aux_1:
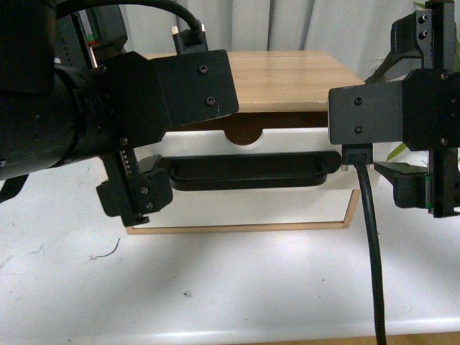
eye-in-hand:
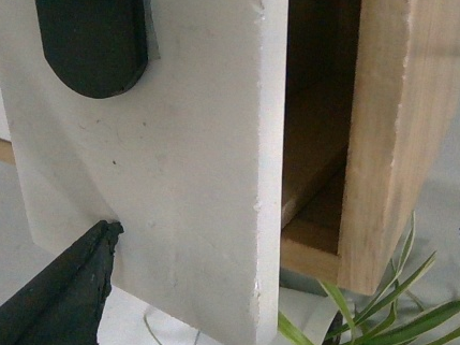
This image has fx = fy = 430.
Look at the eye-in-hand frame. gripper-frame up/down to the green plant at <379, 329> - down: 34 cm
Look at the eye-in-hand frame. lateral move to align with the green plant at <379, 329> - right: 14 cm
